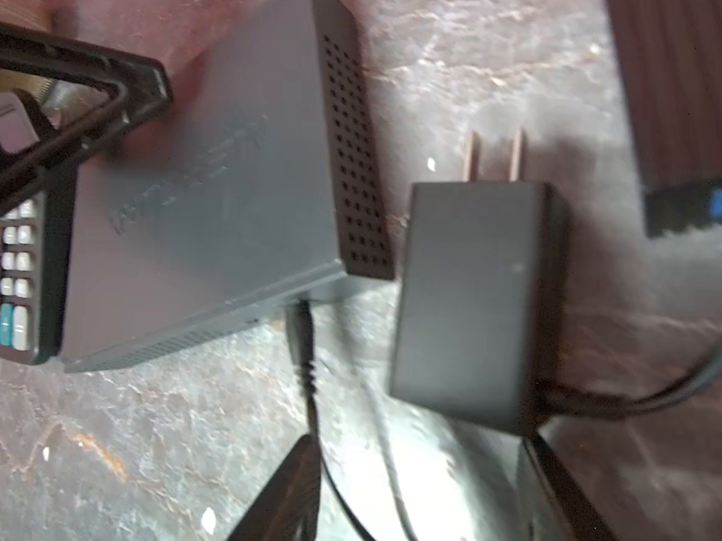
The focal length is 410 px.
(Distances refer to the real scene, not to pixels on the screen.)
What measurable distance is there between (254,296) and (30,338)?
7.78 inches

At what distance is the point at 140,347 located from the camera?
0.173m

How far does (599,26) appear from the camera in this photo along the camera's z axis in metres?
0.099

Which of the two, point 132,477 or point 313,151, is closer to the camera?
point 313,151

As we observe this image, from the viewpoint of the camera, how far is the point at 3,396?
0.310 metres

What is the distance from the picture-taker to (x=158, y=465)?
7.78 inches

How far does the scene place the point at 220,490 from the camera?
17.2 cm

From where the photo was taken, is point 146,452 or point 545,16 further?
point 146,452

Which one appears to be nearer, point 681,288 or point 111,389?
point 681,288

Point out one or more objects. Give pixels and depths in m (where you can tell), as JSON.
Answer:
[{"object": "black power adapter", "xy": [474, 298], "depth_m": 0.086}, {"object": "black cable plug", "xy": [300, 333]}, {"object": "switch", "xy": [225, 197], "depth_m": 0.147}]

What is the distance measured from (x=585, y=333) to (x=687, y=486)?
3.4cm

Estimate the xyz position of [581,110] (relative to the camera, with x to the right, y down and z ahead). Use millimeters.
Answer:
(59, -40, 100)

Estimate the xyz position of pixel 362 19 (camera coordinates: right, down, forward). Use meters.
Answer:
(0.001, -0.091, 0.152)

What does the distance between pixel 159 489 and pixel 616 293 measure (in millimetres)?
191

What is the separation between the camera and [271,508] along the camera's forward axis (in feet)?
0.264

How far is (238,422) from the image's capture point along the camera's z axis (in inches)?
6.67

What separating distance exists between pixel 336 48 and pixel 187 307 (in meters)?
0.097

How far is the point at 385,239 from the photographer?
13.3cm
